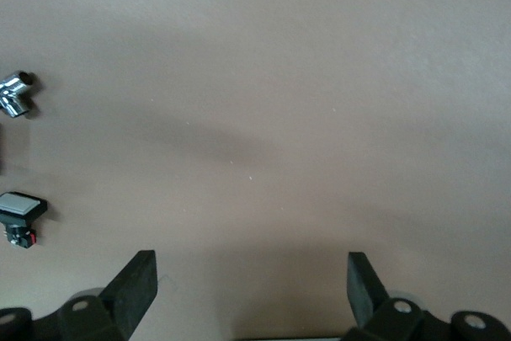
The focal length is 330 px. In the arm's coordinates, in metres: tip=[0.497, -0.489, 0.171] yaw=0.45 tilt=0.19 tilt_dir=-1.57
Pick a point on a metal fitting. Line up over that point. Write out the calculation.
Metal fitting: pixel (15, 84)
Spot straight below the gripper: (275, 163)
Offset right in the picture ~ -0.254 m
Offset up in the picture ~ 0.086 m
Picture right, in the arm's axes = (cos(yaw), sin(yaw)) = (cos(0.45), sin(0.45)) = (0.900, 0.435)
Picture up, in the arm's axes = (-sin(yaw), cos(yaw)) = (-0.435, 0.900)
Move = offset right * picture right + offset up * picture up = -0.254 * (0.900, 0.435) + 0.086 * (-0.435, 0.900) = (-0.266, -0.033) m
New position = tip + move = (0.497, -0.489) + (-0.266, -0.033) = (0.231, -0.522) m
Distance to move = sqrt((-0.266)**2 + (-0.033)**2) = 0.268 m
Lined up to begin with (within 0.02 m)? 0.268 >= 0.02, so no
